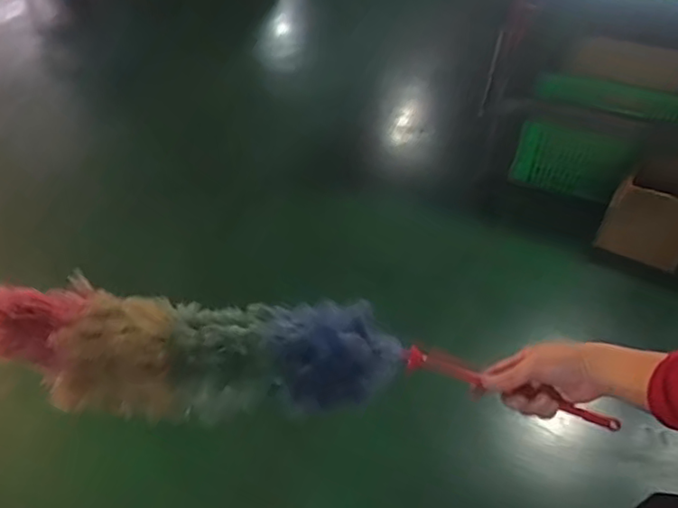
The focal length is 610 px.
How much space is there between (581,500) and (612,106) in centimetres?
107.0

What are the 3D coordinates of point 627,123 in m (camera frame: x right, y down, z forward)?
(0.831, -0.376, 1.795)

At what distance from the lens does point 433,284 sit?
2351mm

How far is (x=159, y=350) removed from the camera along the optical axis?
1.853 ft

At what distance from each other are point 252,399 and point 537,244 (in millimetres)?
1529

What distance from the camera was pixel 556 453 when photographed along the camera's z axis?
143.7 cm

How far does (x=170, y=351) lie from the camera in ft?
1.860

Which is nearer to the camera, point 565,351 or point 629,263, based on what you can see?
point 565,351

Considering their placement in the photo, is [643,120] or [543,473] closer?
[543,473]

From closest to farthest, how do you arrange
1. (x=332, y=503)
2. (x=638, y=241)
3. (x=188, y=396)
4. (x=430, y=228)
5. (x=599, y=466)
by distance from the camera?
(x=188, y=396), (x=599, y=466), (x=332, y=503), (x=638, y=241), (x=430, y=228)

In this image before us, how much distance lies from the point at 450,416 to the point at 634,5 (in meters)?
1.067

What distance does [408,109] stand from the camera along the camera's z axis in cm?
239.2

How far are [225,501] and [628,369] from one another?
51.87 inches

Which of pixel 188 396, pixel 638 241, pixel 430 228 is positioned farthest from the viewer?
pixel 430 228

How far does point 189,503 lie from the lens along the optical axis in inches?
64.32

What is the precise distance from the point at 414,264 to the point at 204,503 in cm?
113.3

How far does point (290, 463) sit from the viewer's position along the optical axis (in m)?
1.646

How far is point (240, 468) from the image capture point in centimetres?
164.9

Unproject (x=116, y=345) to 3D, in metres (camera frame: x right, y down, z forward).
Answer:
(-0.205, 0.084, 0.555)

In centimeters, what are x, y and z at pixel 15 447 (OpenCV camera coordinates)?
(-91.0, 54.4, 169.0)

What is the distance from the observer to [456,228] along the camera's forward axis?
6.869ft

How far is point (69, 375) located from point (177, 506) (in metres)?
1.252

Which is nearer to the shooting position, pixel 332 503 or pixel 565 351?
pixel 565 351
